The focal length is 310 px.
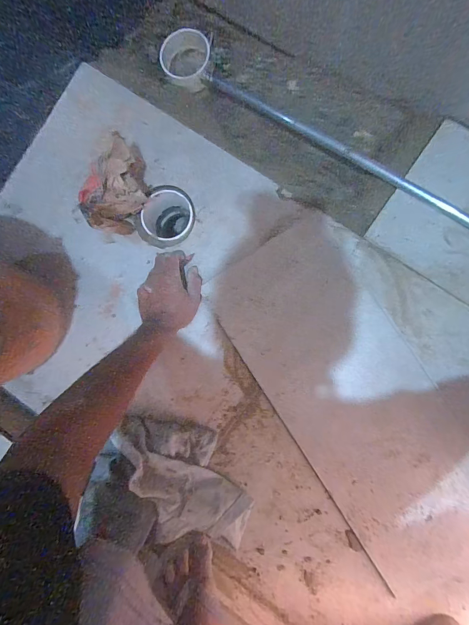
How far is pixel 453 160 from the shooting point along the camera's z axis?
20.37 inches

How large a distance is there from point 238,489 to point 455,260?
1.686 feet

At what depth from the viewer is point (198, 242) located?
0.546 meters

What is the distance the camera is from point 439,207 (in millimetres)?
503

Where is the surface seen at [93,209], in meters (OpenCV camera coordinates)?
(-0.226, -0.164, 0.501)

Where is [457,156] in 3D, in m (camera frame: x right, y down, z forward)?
(0.366, -0.257, 0.517)

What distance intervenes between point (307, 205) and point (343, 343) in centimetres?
23.8

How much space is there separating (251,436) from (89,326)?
1.175ft

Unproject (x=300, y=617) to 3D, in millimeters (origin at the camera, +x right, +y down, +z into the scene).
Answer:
(109, 506, 520)

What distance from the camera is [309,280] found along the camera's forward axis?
0.517 m

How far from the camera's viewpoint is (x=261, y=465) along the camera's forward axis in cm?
53.7

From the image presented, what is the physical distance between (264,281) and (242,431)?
260 millimetres

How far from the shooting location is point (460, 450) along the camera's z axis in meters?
0.498

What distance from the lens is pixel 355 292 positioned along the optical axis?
1.684ft

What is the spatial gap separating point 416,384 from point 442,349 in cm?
7.1

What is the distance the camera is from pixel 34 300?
22.60 inches

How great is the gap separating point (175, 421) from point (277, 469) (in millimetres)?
190

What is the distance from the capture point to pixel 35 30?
1.660 feet
